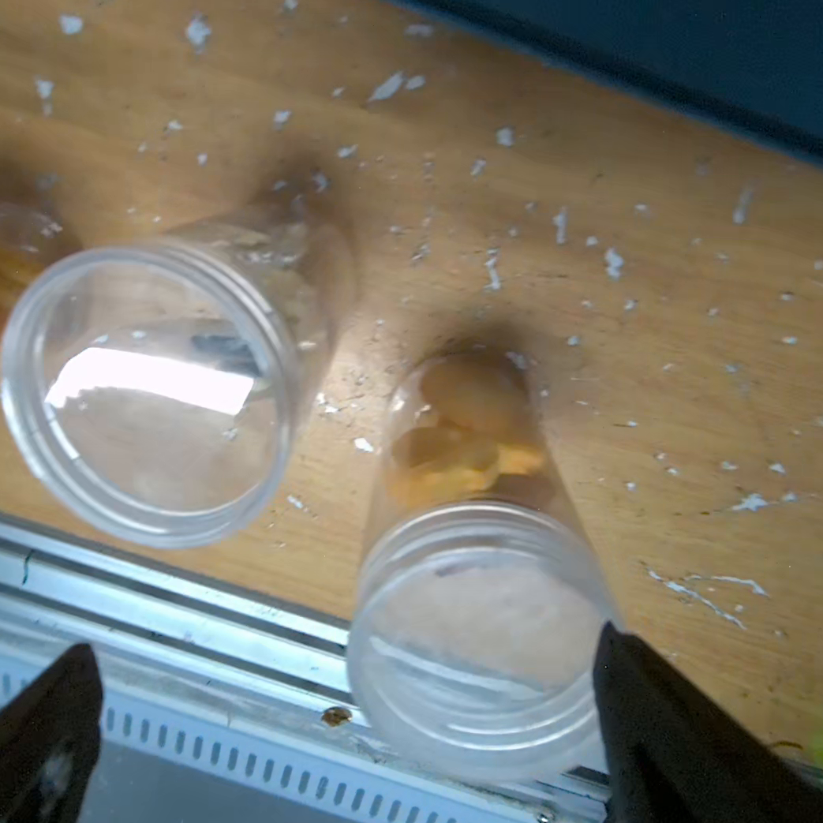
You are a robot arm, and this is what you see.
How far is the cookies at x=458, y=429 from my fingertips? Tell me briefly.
Distance from the claw tips to the cookies at x=458, y=429 is estimated at 87 millimetres.
